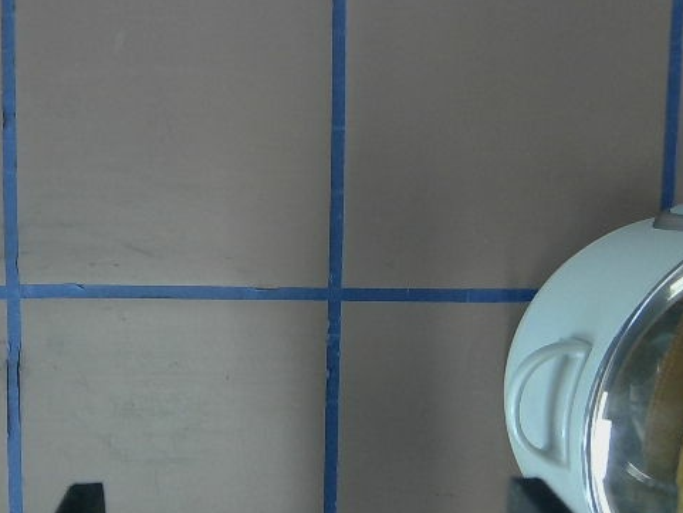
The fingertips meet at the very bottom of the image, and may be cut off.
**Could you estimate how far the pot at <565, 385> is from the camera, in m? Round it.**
The z-distance from the camera to the pot at <565, 385> is 0.37 m.

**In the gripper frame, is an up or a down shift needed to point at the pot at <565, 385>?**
In the gripper frame, the vertical direction toward the pot at <565, 385> is down.

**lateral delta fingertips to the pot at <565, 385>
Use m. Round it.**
The left-right offset of the pot at <565, 385> with respect to the end effector is 0.17 m to the right.

